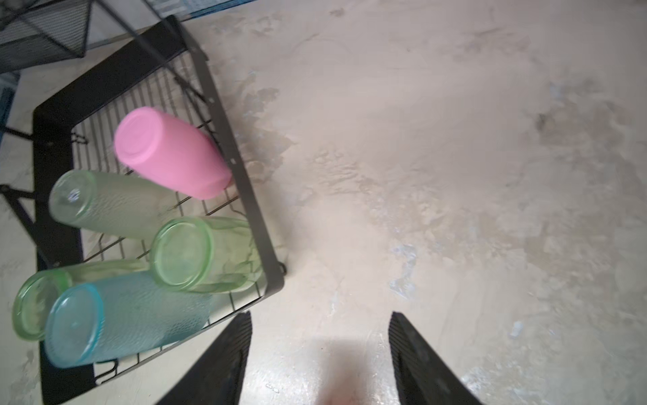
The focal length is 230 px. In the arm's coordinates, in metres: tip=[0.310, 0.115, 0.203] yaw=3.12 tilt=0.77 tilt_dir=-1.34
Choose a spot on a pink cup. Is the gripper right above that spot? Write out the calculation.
Pink cup: pixel (162, 148)
Spot straight below the gripper: (355, 288)
Error right in the image ≈ -0.164 m
Error up in the image ≈ 0.125 m
Image right, in the arm's axes = (cos(yaw), sin(yaw)) = (cos(3.12), sin(3.12)) = (-1.000, 0.022)
Image up, in the arm's axes = (-sin(yaw), cos(yaw)) = (-0.022, -1.000)
Move = error right × image right + error up × image up = -0.164 × (-1.000, 0.022) + 0.125 × (-0.022, -1.000) = (0.161, -0.129) m
New position = tip + move = (0.310, 0.115) + (0.161, -0.129) = (0.471, -0.014) m
Distance to move = √(0.161² + (-0.129)²) = 0.206 m
Lined up (within 0.02 m)? 0.206 ≥ 0.02, so no
